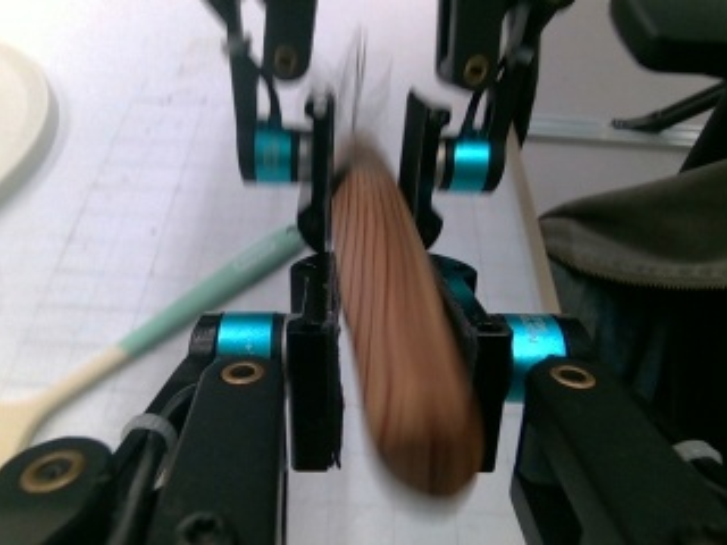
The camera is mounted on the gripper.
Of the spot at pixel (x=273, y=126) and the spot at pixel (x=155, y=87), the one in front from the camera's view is the spot at pixel (x=273, y=126).
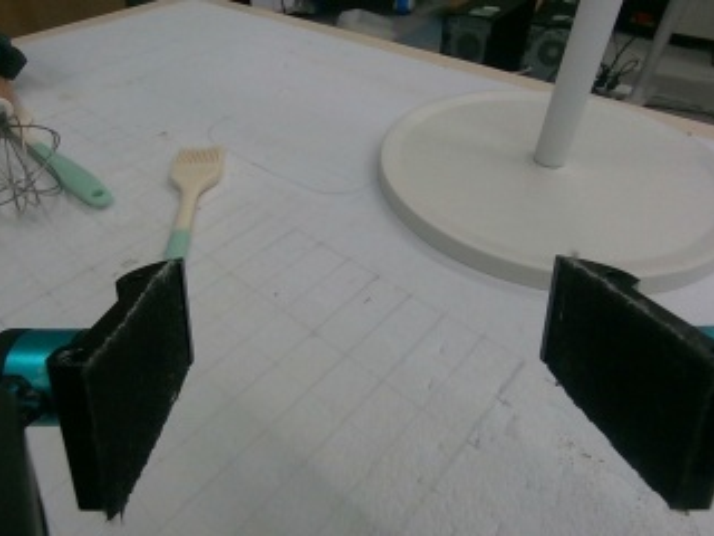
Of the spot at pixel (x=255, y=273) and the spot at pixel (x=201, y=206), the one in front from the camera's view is the spot at pixel (x=255, y=273).
